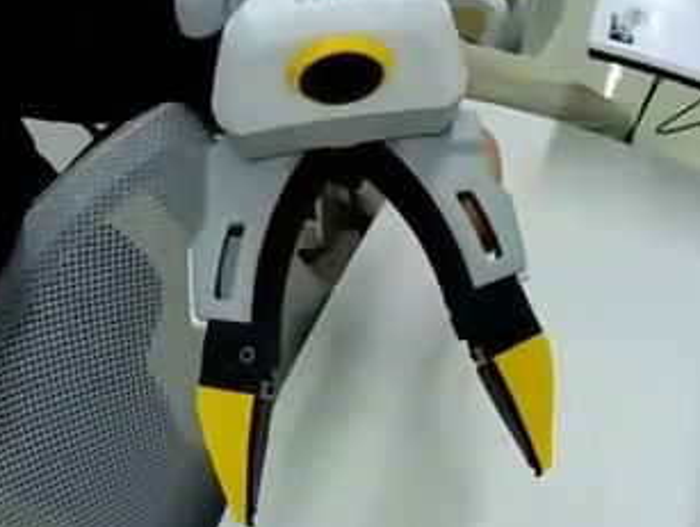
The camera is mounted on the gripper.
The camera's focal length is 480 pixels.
- Camera-to-point at [644, 414] range in m?
- Around 0.255 m.
- Judging from the image, how far is the point at [527, 28] from the point at [49, 240] in m?
- It's about 2.132 m.
- In this picture, how far from the camera is the point at [352, 3] in m?
- The point at [352, 3] sits about 0.107 m away.
- Now determine: the point at [448, 461] or the point at [527, 28], which is farther from the camera?
- The point at [527, 28], it's more distant.
- Who's farther from the camera here, the point at [49, 240] or the point at [242, 350]?
- My answer is the point at [49, 240].
- Measure the point at [448, 461] to the point at [644, 414], straight line. Measure in m.
- 0.133 m
- How far are the point at [242, 350] and the point at [53, 439] from each other in m?
- Somewhere around 0.145 m.
- Is the point at [53, 439] less than 0.52 m from the camera?
- yep
